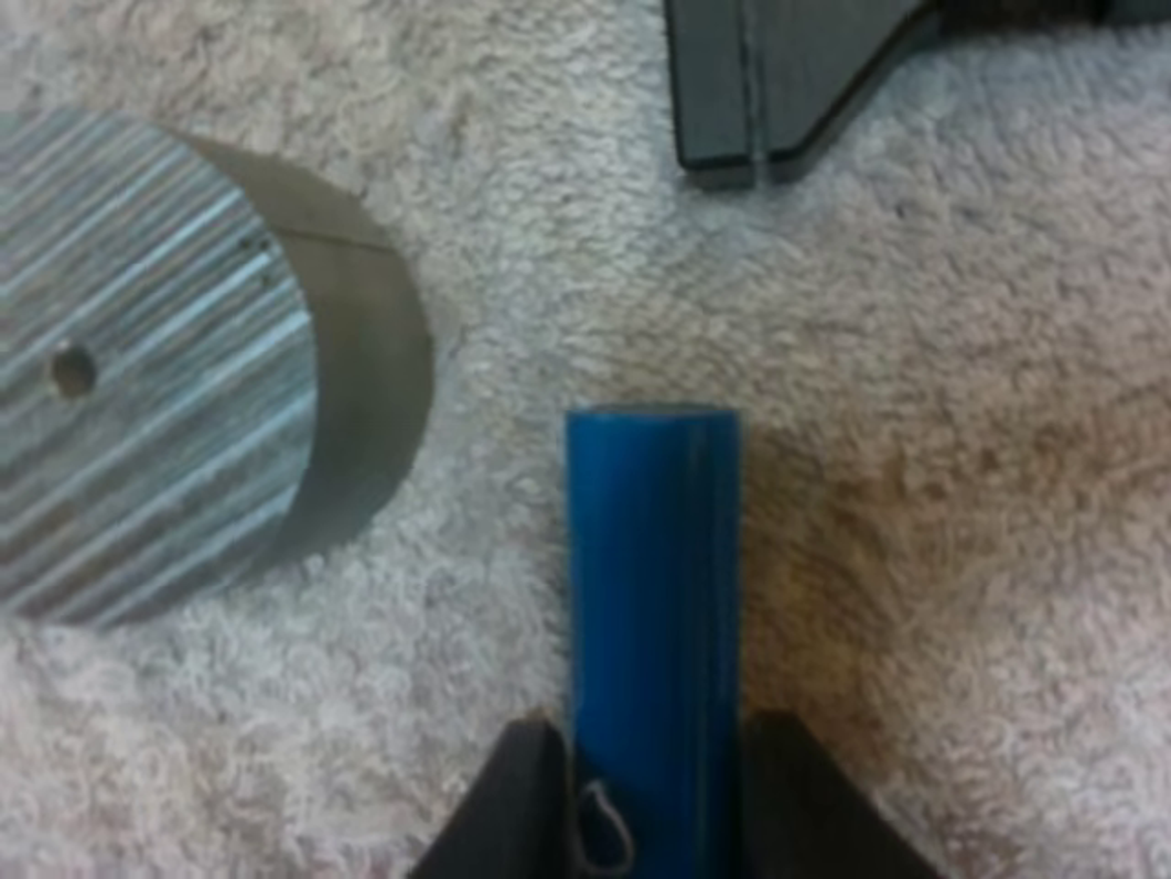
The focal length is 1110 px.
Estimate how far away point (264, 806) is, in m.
0.136
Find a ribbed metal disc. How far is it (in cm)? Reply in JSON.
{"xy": [160, 383], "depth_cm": 10.3}
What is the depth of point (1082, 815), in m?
0.120
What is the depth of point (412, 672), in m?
0.131
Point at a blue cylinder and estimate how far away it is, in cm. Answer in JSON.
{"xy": [652, 471], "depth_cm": 9.1}
